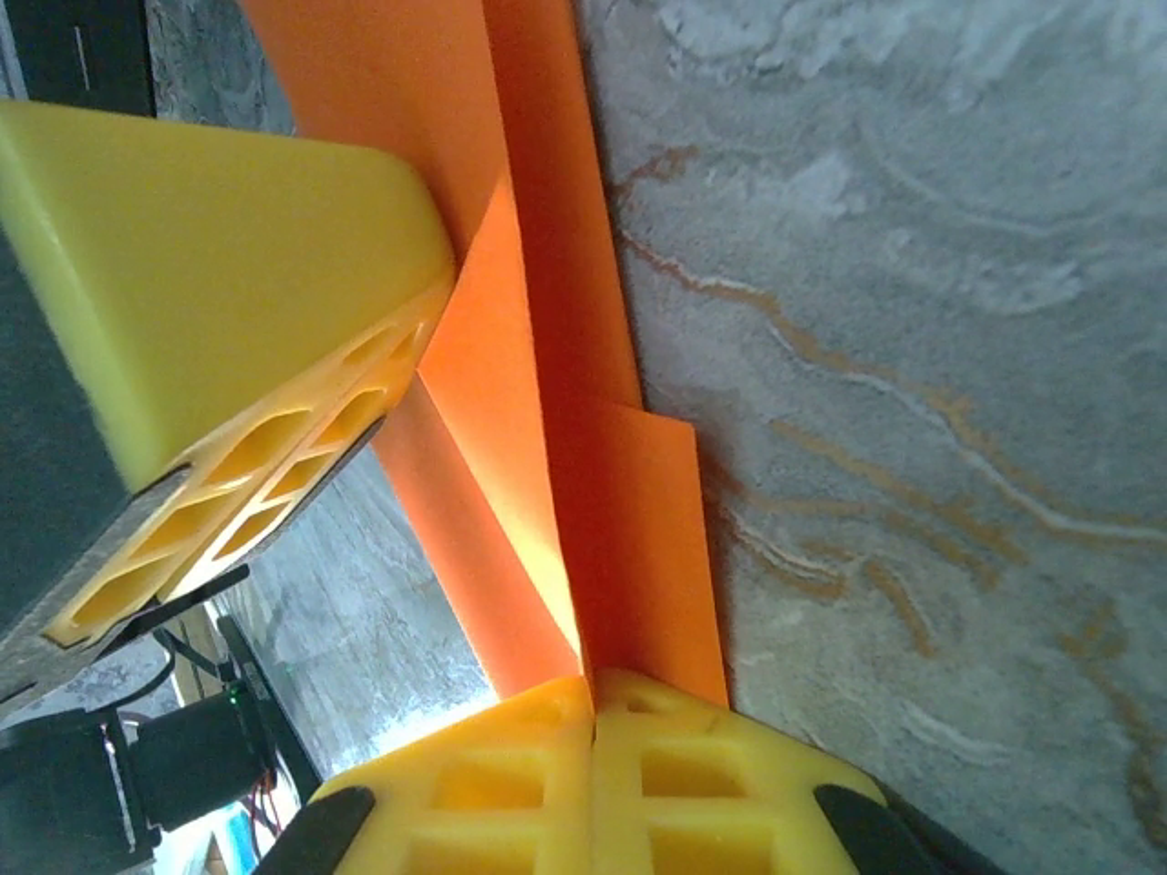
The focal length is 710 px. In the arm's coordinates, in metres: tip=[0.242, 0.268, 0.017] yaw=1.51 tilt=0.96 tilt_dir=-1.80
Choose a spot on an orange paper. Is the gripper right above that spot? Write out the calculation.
Orange paper: at (573, 483)
Where the gripper would land: (625, 692)
Error right in the picture: about 0.001 m
Error up in the picture: about 0.032 m
Picture right, in the arm's axes = (cos(yaw), sin(yaw)) = (cos(1.51), sin(1.51)) = (0.061, 0.998)
Picture up, in the arm's axes = (-sin(yaw), cos(yaw)) = (-0.998, 0.061)
Move = error right * picture right + error up * picture up = 0.001 * (0.061, 0.998) + 0.032 * (-0.998, 0.061) = (-0.032, 0.003) m
New position = tip + move = (0.242, 0.268) + (-0.032, 0.003) = (0.210, 0.271) m
Distance to move = sqrt((-0.032)^2 + 0.003^2) = 0.032 m
Lined up (within 0.02 m)? 0.032 >= 0.02, so no
